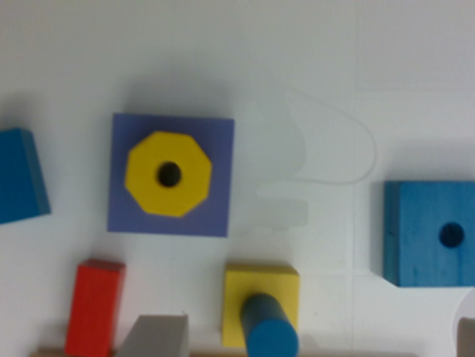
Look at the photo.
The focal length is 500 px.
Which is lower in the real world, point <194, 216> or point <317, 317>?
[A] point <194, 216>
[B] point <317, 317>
B
